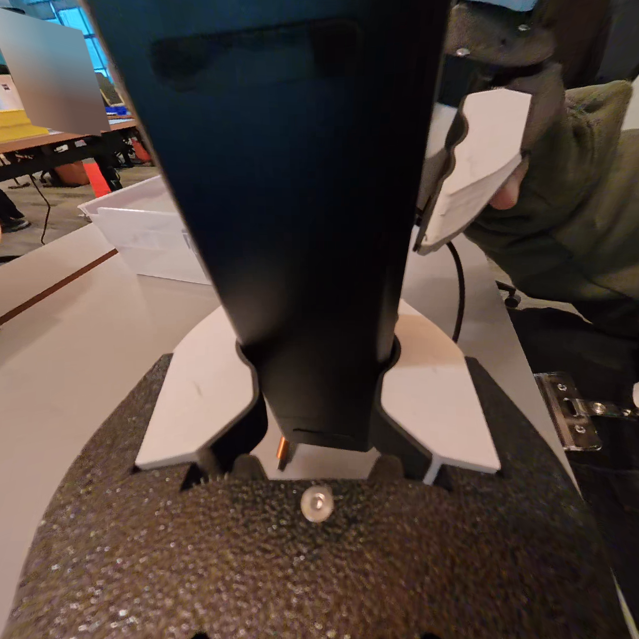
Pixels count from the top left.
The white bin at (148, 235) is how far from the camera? Roughly 0.326 m from the viewpoint.
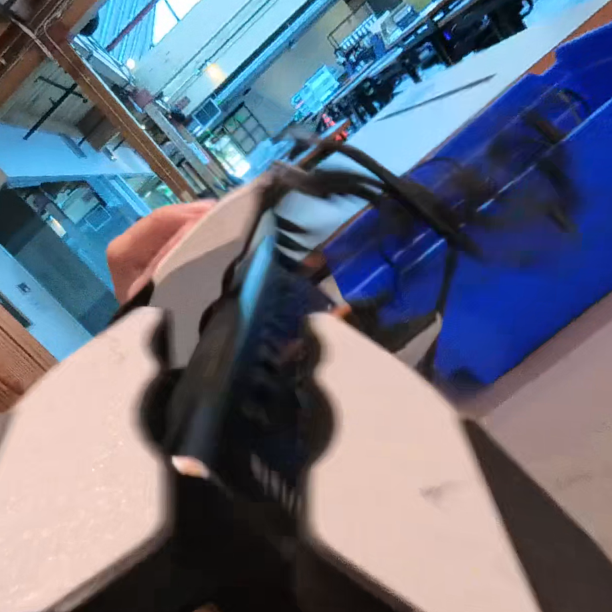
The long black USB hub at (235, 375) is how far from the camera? Roughly 0.124 m from the viewpoint.
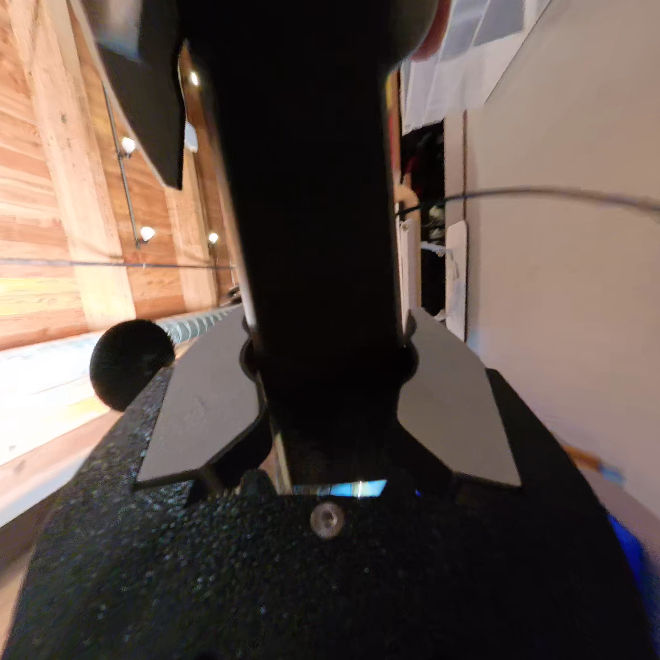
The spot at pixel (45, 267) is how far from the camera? Roughly 2.168 m from the viewpoint.
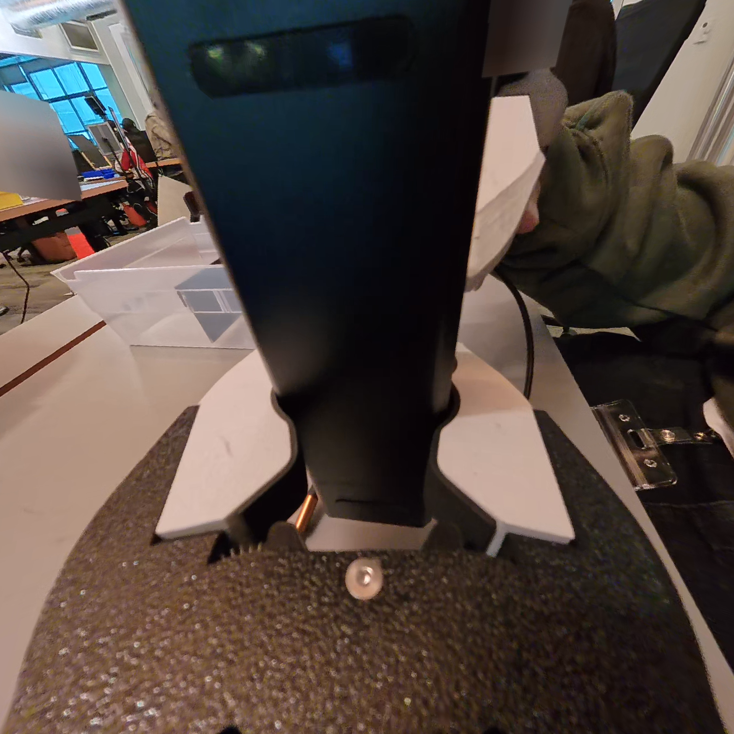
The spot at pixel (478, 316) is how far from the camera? Roughly 0.339 m from the viewpoint.
